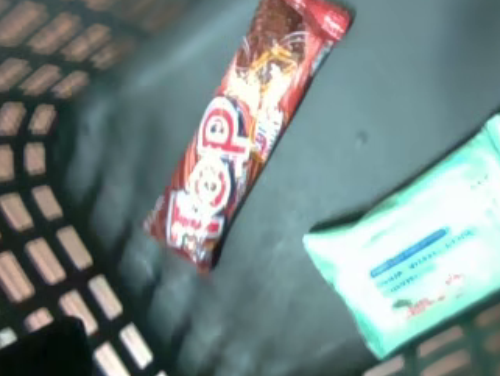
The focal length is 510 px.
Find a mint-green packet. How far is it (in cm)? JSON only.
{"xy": [474, 228], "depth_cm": 26.4}
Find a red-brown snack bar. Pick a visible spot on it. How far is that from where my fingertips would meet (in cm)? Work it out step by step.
Where the fingertips would meet: at (319, 347), depth ≈ 9.5 cm
Red-brown snack bar: at (298, 27), depth ≈ 27.3 cm
Forward = object depth - fingertip depth = 27.3 - 9.5 = 17.8 cm
Right of the fingertips ≈ -1.3 cm
Down from the fingertips ≈ -11.0 cm
Total distance = √(forward² + right² + down²) = √(17.8² + (-1.3)² + (-11.0)²) = 21.0 cm
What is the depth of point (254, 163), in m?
0.289
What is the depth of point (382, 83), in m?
0.283
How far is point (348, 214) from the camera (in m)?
0.295
